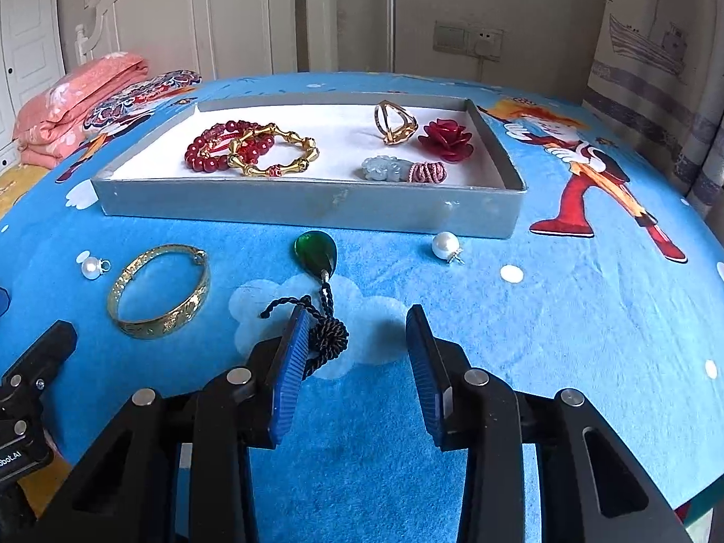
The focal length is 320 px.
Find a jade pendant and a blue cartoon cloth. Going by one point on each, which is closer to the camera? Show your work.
Jade pendant: pixel (314, 247), depth: about 16.2 cm
Blue cartoon cloth: pixel (611, 294), depth: about 13.6 cm
Compare the depths: 13.6 < 16.2
Closer: blue cartoon cloth
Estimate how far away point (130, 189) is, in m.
0.18
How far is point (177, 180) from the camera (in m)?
0.17
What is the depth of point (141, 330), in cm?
12.0
